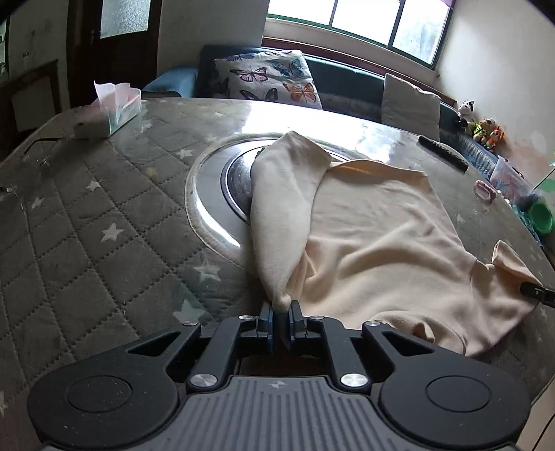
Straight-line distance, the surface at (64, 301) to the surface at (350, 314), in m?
about 0.231 metres
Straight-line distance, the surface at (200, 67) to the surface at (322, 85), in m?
about 0.868 metres
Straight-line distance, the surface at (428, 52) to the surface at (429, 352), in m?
about 3.454 metres
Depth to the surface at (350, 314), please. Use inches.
about 7.3 inches
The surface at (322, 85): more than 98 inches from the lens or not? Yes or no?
no
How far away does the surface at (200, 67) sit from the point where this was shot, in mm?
about 1372 millimetres
